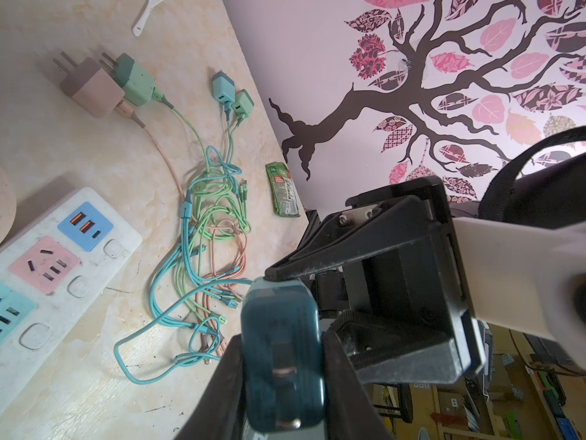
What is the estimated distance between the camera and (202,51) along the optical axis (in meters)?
0.459

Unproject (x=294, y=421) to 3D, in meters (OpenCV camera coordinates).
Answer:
(0.000, 0.057, 0.077)

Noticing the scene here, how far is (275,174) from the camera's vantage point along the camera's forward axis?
2.020ft

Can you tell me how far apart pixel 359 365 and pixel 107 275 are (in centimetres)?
24.4

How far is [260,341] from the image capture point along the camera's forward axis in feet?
0.264

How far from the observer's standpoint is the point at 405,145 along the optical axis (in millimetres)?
649

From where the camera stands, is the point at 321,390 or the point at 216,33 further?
the point at 216,33

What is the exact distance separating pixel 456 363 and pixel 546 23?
0.676 metres

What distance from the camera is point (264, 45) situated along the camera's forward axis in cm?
63.6

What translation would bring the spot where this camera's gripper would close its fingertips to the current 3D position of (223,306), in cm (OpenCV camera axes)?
(-11.0, 8.6, 31.1)

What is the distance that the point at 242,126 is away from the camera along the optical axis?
536 mm

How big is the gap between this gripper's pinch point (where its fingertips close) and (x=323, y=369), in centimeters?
2.2

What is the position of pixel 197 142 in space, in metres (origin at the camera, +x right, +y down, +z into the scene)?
(-0.165, -0.125, 0.409)

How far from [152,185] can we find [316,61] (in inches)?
20.15

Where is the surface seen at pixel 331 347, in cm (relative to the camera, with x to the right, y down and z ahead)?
(1.3, 4.0, 8.5)

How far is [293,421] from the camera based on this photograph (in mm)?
77

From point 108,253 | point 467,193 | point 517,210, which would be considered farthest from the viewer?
point 467,193

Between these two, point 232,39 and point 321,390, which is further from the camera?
point 232,39

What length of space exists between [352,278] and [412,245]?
5.2 centimetres

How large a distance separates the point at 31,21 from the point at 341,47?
1.846 ft

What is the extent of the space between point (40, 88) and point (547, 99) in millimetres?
847

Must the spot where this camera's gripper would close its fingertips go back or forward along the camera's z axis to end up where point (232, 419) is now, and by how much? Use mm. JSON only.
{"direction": "back", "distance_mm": 39}

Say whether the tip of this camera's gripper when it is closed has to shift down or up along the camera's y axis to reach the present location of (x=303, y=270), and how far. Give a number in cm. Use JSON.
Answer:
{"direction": "up", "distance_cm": 2.7}

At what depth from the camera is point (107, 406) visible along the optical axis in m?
0.245

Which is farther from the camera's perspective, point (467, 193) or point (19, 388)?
point (467, 193)

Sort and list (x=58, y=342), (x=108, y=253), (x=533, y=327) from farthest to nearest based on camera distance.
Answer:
(x=108, y=253) > (x=58, y=342) > (x=533, y=327)

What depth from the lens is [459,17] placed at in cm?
50.5
